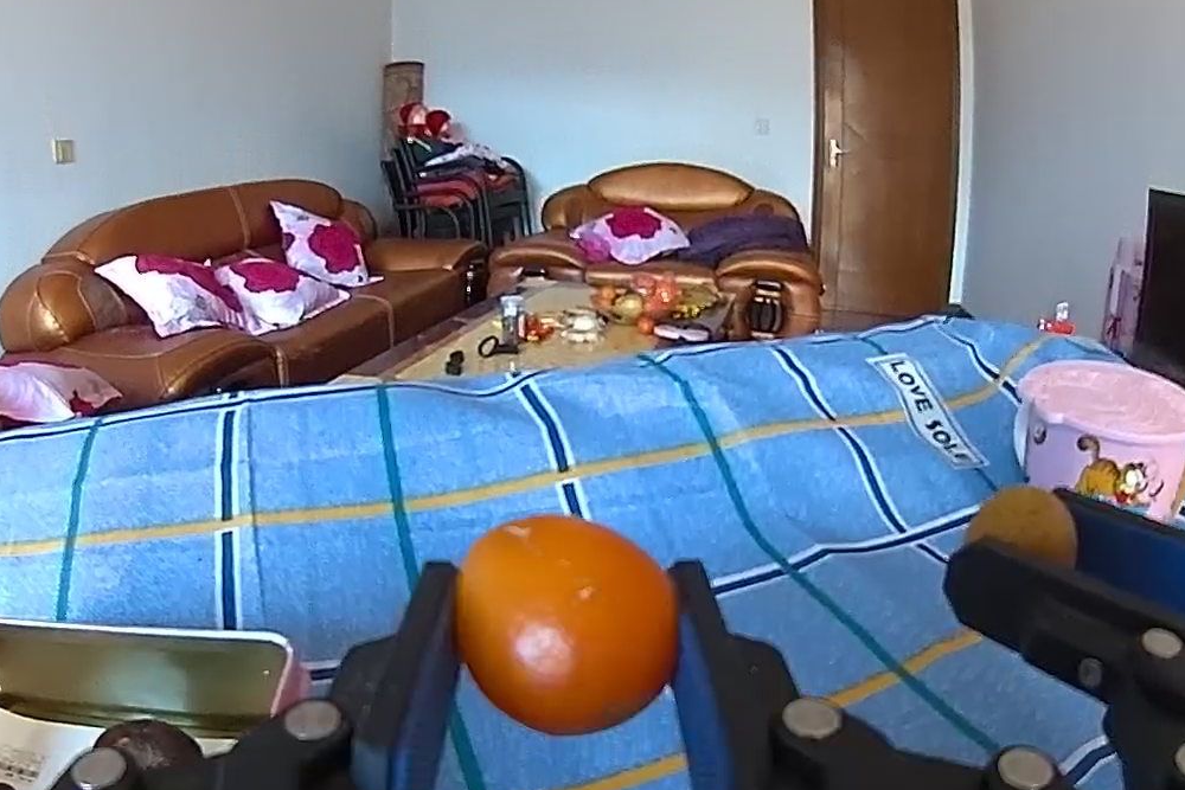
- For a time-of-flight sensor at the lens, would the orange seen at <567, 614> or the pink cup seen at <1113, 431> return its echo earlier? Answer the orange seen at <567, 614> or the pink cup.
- the orange
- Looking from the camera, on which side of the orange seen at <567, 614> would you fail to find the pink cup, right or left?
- left
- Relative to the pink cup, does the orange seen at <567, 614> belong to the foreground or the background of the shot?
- the foreground
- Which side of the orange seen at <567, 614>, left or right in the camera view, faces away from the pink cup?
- left
